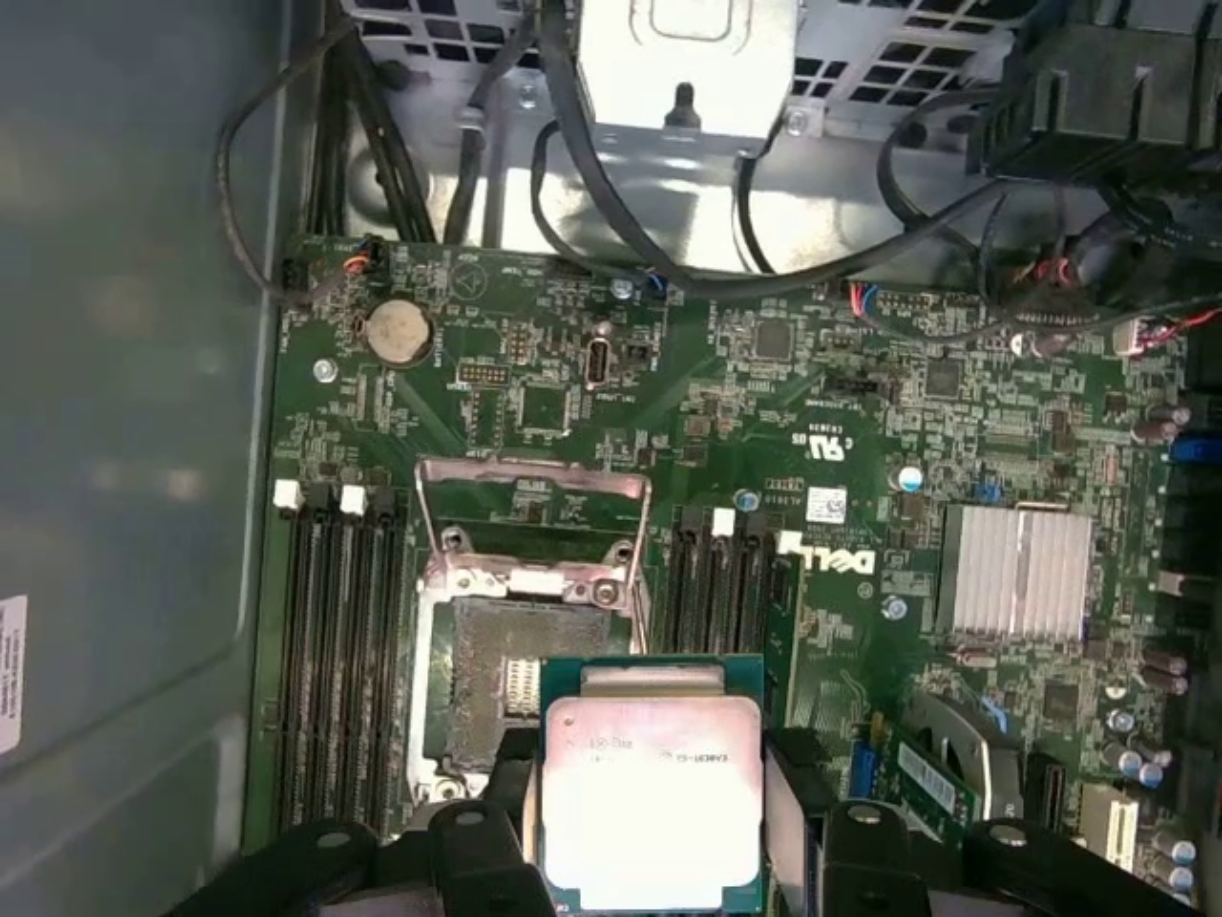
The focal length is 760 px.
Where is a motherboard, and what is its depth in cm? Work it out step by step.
Position in the image: (919, 524)
Edge pixels: (266, 545), (1160, 540)
Size in pixels = sqrt((1160 - 266)^2 + (545 - 540)^2) = 894 px
Actual size ≈ 30.3 cm
Depth = focal length * actual size / size in pixels = 760 * 30.3 / 894 = 25.8 cm
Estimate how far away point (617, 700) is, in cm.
14.9
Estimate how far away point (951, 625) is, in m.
0.246
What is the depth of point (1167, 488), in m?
0.258
